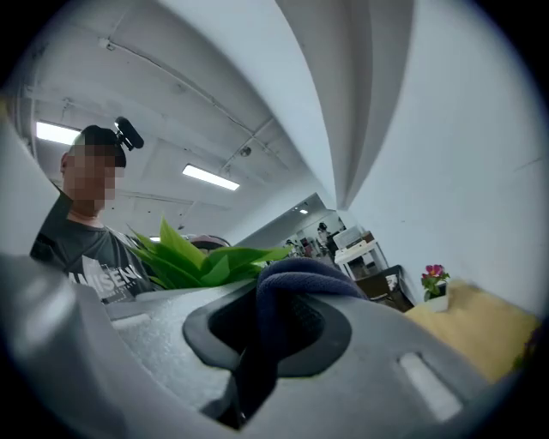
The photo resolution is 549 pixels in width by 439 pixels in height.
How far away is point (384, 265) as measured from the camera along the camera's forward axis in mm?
1238

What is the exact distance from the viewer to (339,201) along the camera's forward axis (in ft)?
5.630

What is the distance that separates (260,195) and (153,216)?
3.024 m

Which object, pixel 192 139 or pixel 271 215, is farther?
pixel 271 215

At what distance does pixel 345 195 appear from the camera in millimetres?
1627

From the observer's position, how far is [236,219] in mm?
3945

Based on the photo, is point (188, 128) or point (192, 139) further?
point (192, 139)

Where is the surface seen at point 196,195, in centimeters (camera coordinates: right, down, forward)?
(-194.0, -55.3, 301.7)

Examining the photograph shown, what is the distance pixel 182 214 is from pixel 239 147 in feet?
8.781

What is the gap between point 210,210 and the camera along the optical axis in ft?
12.791

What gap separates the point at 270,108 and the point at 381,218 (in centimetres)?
162.2

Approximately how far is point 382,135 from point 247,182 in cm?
323.4

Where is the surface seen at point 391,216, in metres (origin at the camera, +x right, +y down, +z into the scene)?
(0.744, -0.007, 0.652)

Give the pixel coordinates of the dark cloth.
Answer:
(299, 273)

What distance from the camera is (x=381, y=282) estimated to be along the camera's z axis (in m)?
0.816

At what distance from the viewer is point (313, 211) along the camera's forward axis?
4.712 metres

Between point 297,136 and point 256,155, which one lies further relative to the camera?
point 256,155

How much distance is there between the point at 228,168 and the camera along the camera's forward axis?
2.438 meters
